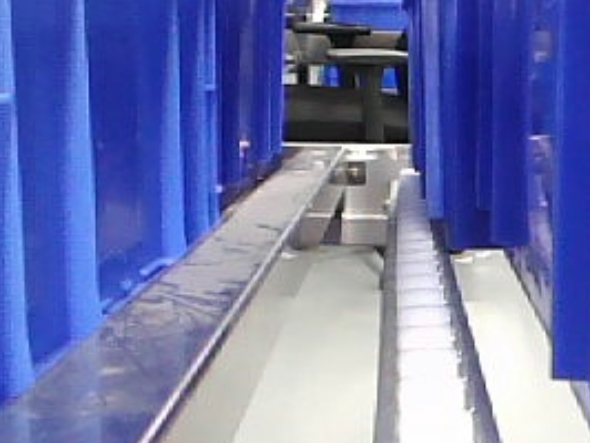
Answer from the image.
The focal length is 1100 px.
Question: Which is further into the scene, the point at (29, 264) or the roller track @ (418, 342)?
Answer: Looks like the roller track @ (418, 342).

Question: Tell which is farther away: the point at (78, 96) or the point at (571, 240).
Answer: The point at (78, 96) is more distant.

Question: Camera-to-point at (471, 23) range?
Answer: About 59.8 cm from the camera.

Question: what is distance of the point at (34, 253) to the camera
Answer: About 32.0 cm from the camera.

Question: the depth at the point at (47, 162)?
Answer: 33.0 cm from the camera.

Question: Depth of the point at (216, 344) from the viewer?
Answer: Estimated at 35.4 cm.

